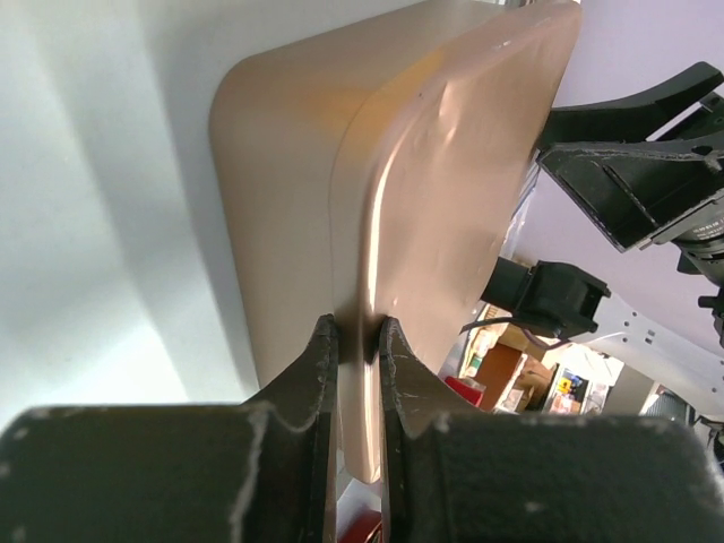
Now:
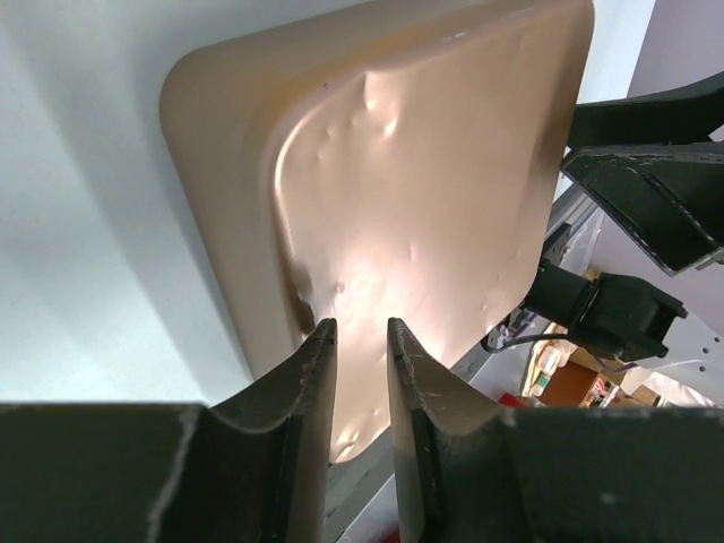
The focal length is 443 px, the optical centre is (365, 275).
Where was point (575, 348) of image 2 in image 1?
[504, 331]
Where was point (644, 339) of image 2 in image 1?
[578, 318]
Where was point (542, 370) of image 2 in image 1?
[476, 352]
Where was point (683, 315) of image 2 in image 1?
[608, 294]
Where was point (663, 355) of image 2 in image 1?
[594, 330]
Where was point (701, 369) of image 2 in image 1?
[624, 340]
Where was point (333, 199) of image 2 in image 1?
[407, 207]
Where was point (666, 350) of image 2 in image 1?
[596, 325]
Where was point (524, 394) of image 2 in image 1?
[461, 376]
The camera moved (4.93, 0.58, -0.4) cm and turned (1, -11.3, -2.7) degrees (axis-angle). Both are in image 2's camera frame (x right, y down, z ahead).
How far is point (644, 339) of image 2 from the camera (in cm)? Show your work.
Match in image 1: (578, 318)
Lens distortion: small
Corrected for the turn = (578, 318) rotated by (-1, 11.3, 2.7) degrees = (696, 345)
Shift in x = 696 - 644 = 52 px
Pixels from centre = 696 - 365 = 331 px
Depth = (focal length * move right - pixels from centre * move ahead) / shift = (443 * 4.93 - 331 * (-0.4)) / 52 = (2183.99 - (-132.4)) / 52 = 2316.39 / 52 = 44.5 cm
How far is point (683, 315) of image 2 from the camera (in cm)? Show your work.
Match in image 1: (608, 294)
Lens distortion: small
Corrected for the turn = (608, 294) rotated by (-1, 11.3, 2.7) degrees = (736, 320)
Shift in x = 736 - 683 = 53 px
Pixels from centre = 736 - 365 = 371 px
Depth = (focal length * move right - pixels from centre * move ahead) / shift = (443 * 4.93 - 371 * (-0.4)) / 53 = (2183.99 - (-148.4)) / 53 = 2332.39 / 53 = 44.0 cm
